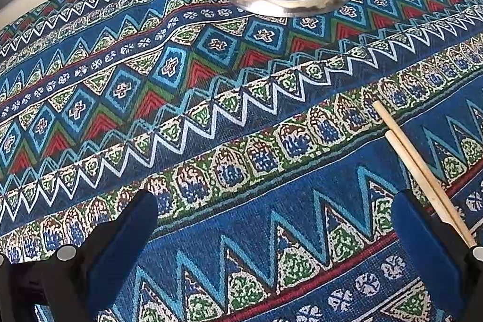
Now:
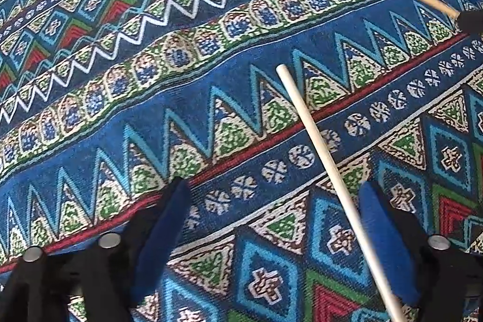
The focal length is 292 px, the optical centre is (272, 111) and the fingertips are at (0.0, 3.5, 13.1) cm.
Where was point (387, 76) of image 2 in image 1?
[448, 192]
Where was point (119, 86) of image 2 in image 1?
[161, 202]
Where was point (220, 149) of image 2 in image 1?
[284, 279]
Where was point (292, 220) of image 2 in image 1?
out of view
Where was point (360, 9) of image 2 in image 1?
[418, 115]
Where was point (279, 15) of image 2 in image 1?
[340, 127]
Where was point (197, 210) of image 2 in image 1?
out of view
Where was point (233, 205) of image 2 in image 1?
out of view
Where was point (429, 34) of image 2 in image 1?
out of view
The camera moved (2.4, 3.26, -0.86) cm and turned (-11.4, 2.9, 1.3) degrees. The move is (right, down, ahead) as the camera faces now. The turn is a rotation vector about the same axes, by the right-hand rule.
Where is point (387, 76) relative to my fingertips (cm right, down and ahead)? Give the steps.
Same point in image 1: (448, 192)
Lens distortion: too large to triangulate
Depth by eye ≈ 14.8 cm
Right of the camera ≈ 6.2 cm
Down from the camera ≈ -1.9 cm
Offset = (right, down, depth) − fingertips = (6.2, -1.9, 14.8) − (0.0, 3.5, 13.1) = (6.2, -5.4, 1.7) cm
Would closing now pinch that exact spot? no
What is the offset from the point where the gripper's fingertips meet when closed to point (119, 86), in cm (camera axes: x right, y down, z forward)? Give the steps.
Same point in image 1: (161, 202)
Lens distortion: too large to triangulate
Depth by eye ≈ 14.5 cm
Right of the camera ≈ -8.5 cm
Down from the camera ≈ -1.4 cm
Offset = (right, down, depth) − fingertips = (-8.5, -1.4, 14.5) − (0.0, 3.5, 13.1) = (-8.5, -4.9, 1.4) cm
Would closing now pinch that exact spot? no
